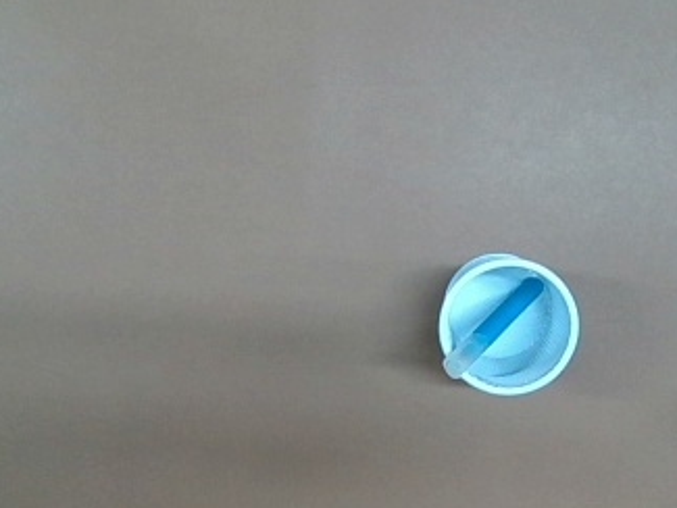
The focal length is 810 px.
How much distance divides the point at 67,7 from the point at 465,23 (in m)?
0.297

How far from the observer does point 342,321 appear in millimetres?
624

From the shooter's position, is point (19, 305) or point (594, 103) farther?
point (19, 305)

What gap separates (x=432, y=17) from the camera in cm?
60.9

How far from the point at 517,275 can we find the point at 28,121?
39.1cm

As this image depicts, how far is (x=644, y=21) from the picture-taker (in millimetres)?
591

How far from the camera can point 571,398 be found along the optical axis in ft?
1.990

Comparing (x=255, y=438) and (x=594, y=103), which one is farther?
(x=255, y=438)

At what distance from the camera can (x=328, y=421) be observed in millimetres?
628

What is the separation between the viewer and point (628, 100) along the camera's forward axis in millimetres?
595

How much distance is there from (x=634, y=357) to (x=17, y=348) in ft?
1.591

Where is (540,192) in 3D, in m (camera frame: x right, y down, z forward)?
(0.152, -0.045, 0.604)

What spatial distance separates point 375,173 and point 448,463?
0.232 m

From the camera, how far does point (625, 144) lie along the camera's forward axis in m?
0.596

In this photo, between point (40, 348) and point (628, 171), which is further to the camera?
point (40, 348)

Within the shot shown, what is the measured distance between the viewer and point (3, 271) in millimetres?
653

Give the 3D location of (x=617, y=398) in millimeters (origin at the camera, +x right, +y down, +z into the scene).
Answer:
(216, 111, 603)

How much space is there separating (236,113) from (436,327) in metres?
0.221

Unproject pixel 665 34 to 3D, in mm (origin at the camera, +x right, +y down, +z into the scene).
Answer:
(238, -159, 590)

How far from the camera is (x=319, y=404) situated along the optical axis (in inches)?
24.76

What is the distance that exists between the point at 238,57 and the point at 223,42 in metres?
0.015
